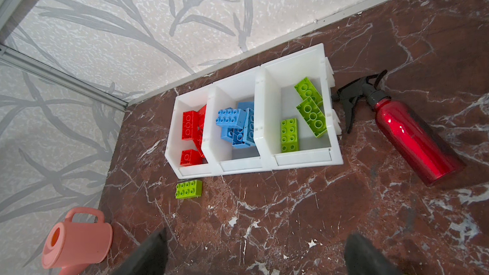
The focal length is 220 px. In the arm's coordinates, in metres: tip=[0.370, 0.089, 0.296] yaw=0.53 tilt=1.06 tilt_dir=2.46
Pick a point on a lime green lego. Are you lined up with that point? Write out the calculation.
Lime green lego: pixel (188, 189)
Going straight down, the gripper lands at: (358, 240)
Gap right in the image ≈ -0.331 m
Gap up in the image ≈ 0.100 m
Image right, in the arm's axes = (cos(yaw), sin(yaw)) = (cos(0.53), sin(0.53)) = (0.863, 0.506)
Image up, in the arm's axes = (-sin(yaw), cos(yaw)) = (-0.506, 0.863)
Move = gap right * image right + gap up * image up = -0.331 * (0.863, 0.506) + 0.100 * (-0.506, 0.863) = (-0.336, -0.081) m
Goal = tip + move = (0.370, 0.089) + (-0.336, -0.081) = (0.034, 0.008) m
Length of the move = sqrt((-0.336)^2 + (-0.081)^2) = 0.346 m
Lined up (within 0.02 m)? 0.346 >= 0.02, so no
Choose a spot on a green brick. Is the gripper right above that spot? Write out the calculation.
Green brick: pixel (309, 110)
Going straight down, the gripper lands at: (358, 240)
Gap right in the image ≈ -0.036 m
Gap up in the image ≈ 0.196 m
Image right, in the arm's axes = (cos(yaw), sin(yaw)) = (cos(0.53), sin(0.53)) = (0.863, 0.506)
Image up, in the arm's axes = (-sin(yaw), cos(yaw)) = (-0.506, 0.863)
Move = gap right * image right + gap up * image up = -0.036 * (0.863, 0.506) + 0.196 * (-0.506, 0.863) = (-0.130, 0.151) m
Goal = tip + move = (0.370, 0.089) + (-0.130, 0.151) = (0.240, 0.240) m
Length of the move = sqrt((-0.130)^2 + 0.151^2) = 0.199 m
Lined up (within 0.02 m)? 0.199 >= 0.02, so no
